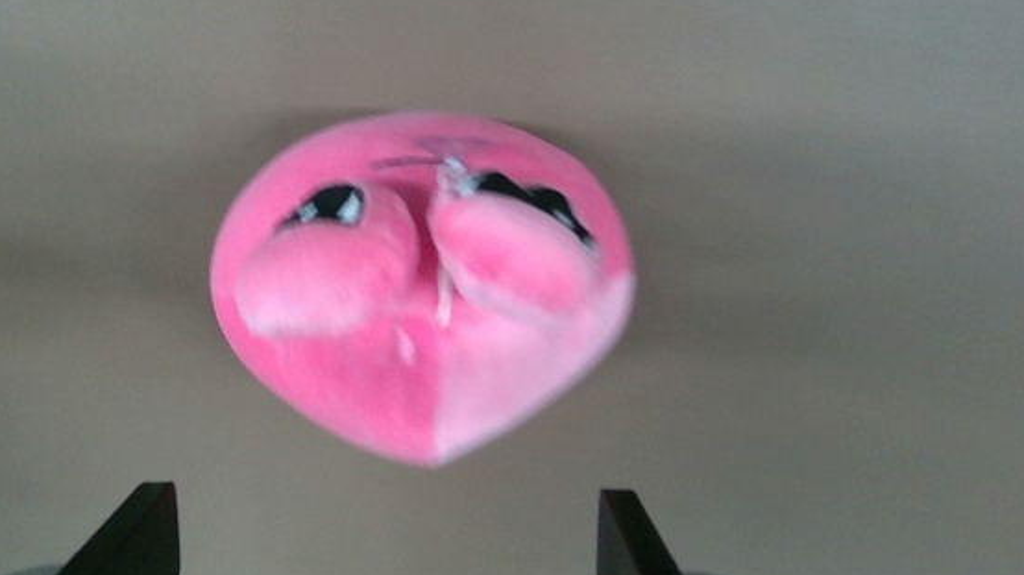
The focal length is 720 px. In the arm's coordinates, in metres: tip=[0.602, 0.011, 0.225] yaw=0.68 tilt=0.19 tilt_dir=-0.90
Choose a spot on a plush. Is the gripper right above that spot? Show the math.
Plush: at (461, 317)
Going straight down, the gripper lands at: (409, 337)
Error right in the image ~ 0.018 m
Error up in the image ~ 0.009 m
Image right, in the arm's axes = (cos(yaw), sin(yaw)) = (cos(0.68), sin(0.68)) = (0.778, 0.629)
Image up, in the arm's axes = (-sin(yaw), cos(yaw)) = (-0.629, 0.778)
Move = error right * image right + error up * image up = 0.018 * (0.778, 0.629) + 0.009 * (-0.629, 0.778) = (0.008, 0.018) m
Target = tip + move = (0.602, 0.011) + (0.008, 0.018) = (0.610, 0.029) m
Distance to move = sqrt(0.008**2 + 0.018**2) = 0.01970 m
Lined up (within 0.02 m)? 0.01970 < 0.02, so yes
